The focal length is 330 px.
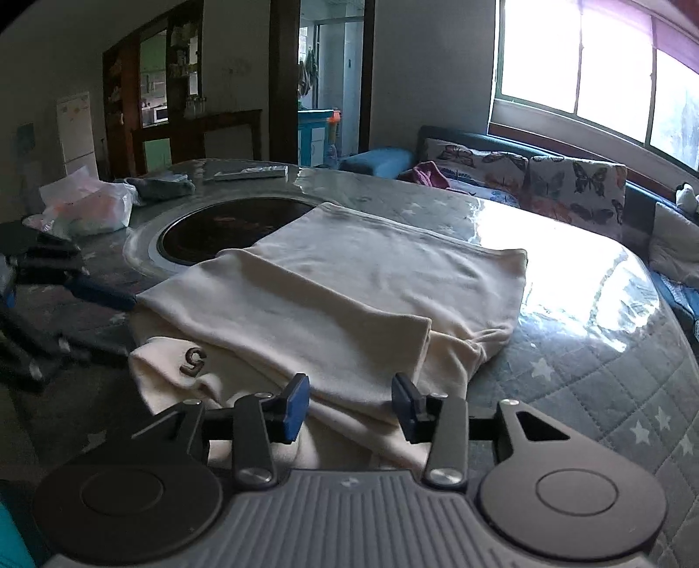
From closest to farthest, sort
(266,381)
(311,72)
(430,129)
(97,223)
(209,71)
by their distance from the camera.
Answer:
(266,381)
(97,223)
(430,129)
(209,71)
(311,72)

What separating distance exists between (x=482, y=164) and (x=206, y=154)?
2.38 meters

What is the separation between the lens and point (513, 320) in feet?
0.80

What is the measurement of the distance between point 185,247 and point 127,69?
15.525 ft

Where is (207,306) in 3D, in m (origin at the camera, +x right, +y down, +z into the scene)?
(-0.109, 0.003, 0.232)

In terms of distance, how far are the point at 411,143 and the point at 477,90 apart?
1.890 feet

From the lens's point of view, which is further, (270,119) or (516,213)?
(270,119)

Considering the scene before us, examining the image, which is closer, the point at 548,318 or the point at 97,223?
the point at 548,318

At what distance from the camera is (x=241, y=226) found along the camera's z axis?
16.46 inches

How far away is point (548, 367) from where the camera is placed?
0.21m

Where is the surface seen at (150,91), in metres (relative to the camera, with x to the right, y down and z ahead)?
(-2.980, -3.136, 3.379)

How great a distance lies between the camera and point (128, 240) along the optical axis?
0.38 m

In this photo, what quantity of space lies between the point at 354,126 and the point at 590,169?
3.38 metres

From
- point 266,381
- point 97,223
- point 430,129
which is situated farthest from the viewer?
point 430,129

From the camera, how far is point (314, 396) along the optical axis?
0.581ft

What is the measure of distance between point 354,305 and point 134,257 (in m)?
0.30

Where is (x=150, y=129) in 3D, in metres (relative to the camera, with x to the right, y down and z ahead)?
(-1.770, -1.526, 2.170)

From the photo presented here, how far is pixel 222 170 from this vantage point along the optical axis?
0.69 m

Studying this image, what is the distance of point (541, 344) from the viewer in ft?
0.77

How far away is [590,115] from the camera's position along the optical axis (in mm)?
1745

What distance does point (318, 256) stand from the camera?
0.33m

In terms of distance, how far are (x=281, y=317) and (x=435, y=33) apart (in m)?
2.15

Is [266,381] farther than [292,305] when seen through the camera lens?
No
